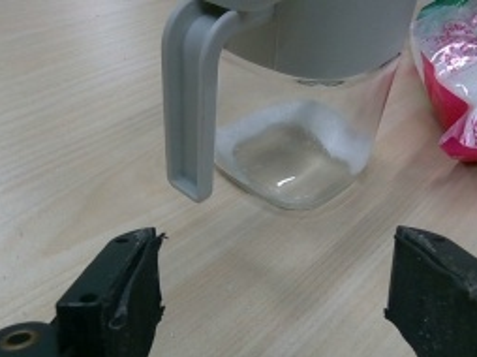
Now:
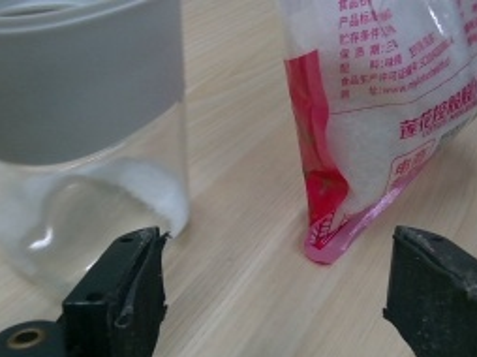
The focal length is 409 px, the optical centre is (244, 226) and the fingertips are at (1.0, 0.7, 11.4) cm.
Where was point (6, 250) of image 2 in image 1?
[223, 162]
